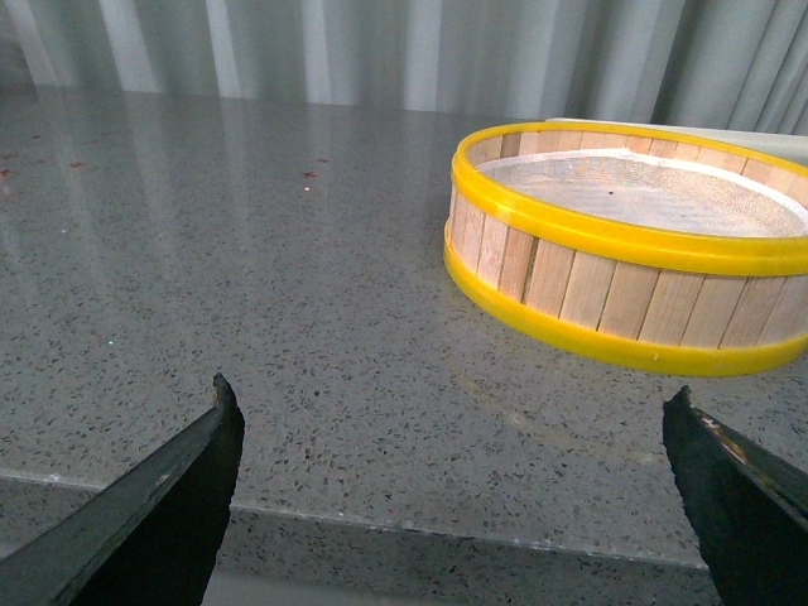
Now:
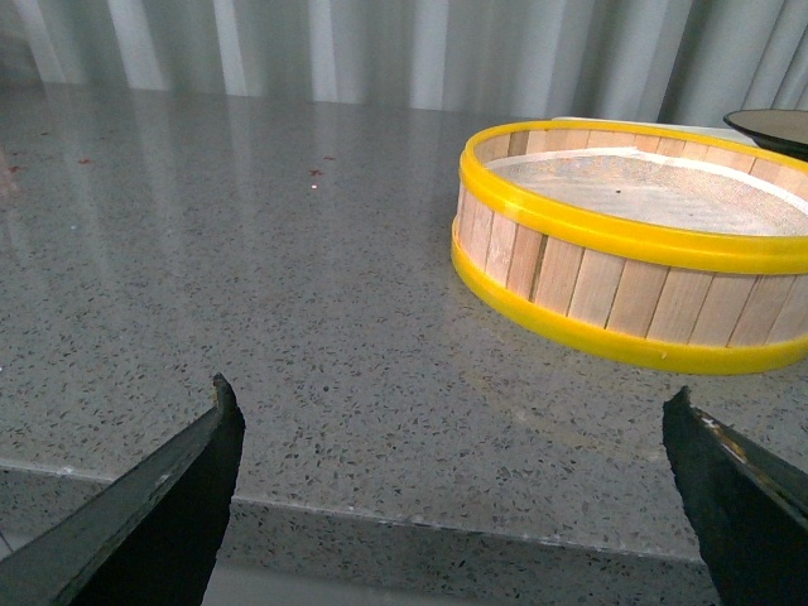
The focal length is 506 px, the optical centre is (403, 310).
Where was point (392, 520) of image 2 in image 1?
[382, 526]
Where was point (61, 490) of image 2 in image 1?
[48, 498]
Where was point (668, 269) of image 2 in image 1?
[659, 271]
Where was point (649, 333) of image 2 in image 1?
[641, 336]
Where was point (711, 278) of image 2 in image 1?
[702, 280]
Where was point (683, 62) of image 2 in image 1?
[676, 63]
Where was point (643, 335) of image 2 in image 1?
[635, 337]
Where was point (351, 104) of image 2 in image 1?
[345, 105]
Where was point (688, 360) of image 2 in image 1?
[680, 362]
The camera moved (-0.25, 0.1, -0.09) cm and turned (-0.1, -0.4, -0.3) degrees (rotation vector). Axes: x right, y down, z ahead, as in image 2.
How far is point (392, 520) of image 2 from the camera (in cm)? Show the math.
Same point in image 1: (382, 526)
Lens distortion: small
Without the rotation = (382, 526) rotated by (0.1, 0.4, 0.3) degrees = (384, 525)
Shift in x = 384 - 392 = -8 px, too small to triangulate
Depth ~ 15.9 cm
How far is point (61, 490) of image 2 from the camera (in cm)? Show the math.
Same point in image 1: (48, 498)
Lens distortion: small
Without the rotation = (48, 498) rotated by (0.1, 0.4, 0.3) degrees = (53, 494)
Shift in x = 53 - 61 = -8 px, too small to triangulate
Depth ~ 17.2 cm
